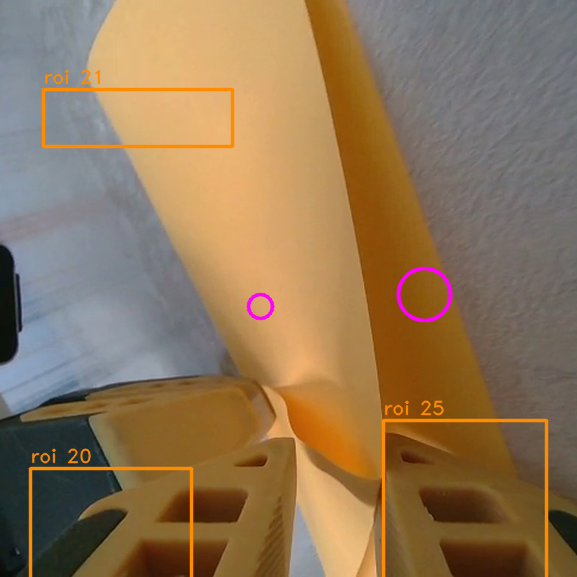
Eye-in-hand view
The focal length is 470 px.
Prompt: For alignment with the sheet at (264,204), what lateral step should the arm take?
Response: 1.6 centimeters left

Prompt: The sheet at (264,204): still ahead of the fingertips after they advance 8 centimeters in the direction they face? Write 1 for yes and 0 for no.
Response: 0

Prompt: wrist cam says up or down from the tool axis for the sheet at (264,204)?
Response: up

